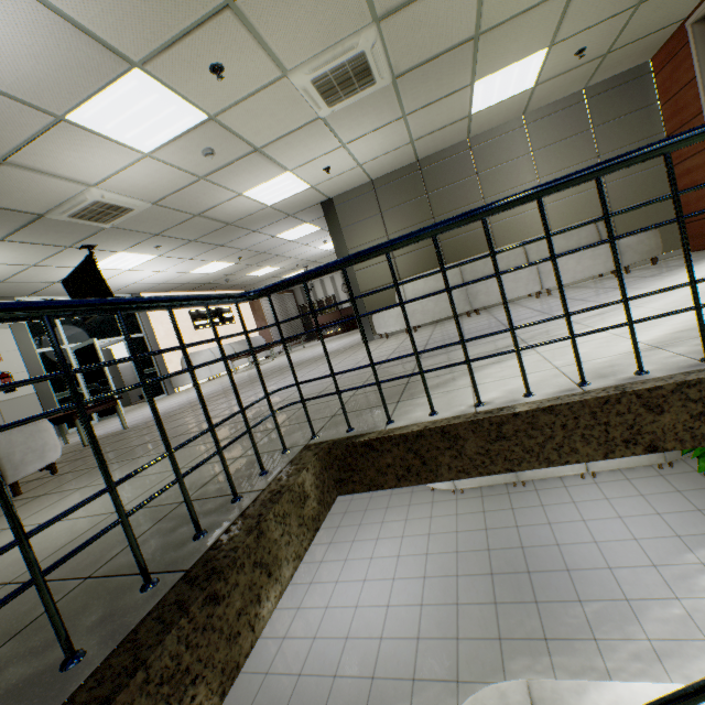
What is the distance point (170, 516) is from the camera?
1692 millimetres

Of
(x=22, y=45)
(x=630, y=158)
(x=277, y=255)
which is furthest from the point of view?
(x=277, y=255)

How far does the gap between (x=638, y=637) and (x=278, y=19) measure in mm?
7030

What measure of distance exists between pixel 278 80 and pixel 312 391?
11.0ft

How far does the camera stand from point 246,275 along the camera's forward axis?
13.2 m

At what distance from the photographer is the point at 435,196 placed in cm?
720

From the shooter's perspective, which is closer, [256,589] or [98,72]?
[256,589]

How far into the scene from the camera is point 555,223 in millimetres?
6707

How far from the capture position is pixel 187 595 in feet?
3.49

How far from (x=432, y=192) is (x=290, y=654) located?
8177 mm

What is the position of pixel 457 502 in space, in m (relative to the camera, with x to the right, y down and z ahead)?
(2.11, 3.01, 7.06)

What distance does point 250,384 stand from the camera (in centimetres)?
661

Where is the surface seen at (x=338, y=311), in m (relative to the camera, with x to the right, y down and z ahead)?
(-0.67, -2.02, 17.22)

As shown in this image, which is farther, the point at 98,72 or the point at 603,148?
the point at 603,148

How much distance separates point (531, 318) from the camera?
168 inches

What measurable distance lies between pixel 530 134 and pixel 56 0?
6964mm

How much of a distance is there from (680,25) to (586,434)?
724cm

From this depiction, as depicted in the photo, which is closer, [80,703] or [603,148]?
[80,703]

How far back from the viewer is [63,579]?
1390 millimetres

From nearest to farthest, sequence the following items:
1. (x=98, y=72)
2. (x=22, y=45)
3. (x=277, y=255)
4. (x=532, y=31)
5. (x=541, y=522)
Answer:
(x=22, y=45), (x=98, y=72), (x=532, y=31), (x=541, y=522), (x=277, y=255)

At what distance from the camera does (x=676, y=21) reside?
4.98m

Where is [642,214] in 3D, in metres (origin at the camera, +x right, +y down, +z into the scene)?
(5.20, -2.48, 6.32)

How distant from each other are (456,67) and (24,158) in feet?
16.8
